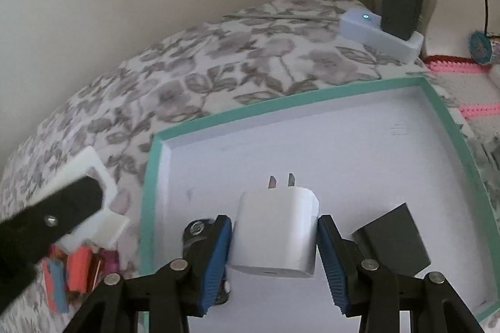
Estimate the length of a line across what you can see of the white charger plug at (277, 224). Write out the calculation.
True size: about 4.0 cm
Edge pixels: (235, 220), (317, 228)
Size in the image = sqrt((317 - 235)^2 + (228 - 220)^2) = 82 px
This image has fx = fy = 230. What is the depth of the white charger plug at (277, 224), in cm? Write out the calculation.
Depth = focal length * true size / size in the image = 230 * 4.0 / 82 = 11.2 cm
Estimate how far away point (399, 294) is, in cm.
6.1
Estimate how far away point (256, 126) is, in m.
0.237
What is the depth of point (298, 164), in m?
0.210
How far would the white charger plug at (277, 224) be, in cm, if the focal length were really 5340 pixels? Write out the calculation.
Depth = focal length * true size / size in the image = 5340 * 4.0 / 82 = 260.5 cm
